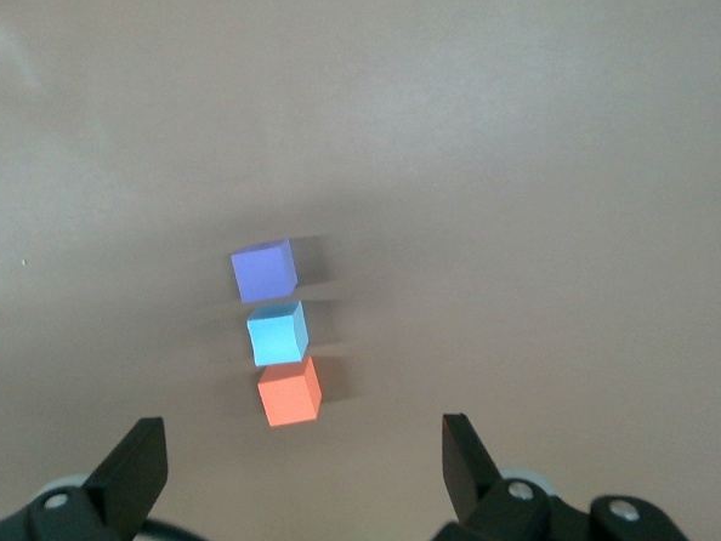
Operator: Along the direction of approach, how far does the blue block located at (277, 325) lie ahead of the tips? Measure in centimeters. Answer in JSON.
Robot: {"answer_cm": 40}
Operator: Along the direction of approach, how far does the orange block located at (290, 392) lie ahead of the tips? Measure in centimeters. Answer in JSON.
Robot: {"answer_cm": 41}
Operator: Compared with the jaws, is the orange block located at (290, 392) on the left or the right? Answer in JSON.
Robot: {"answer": "left"}
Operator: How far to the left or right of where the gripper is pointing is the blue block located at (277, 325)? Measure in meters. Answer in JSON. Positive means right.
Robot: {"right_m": -0.06}
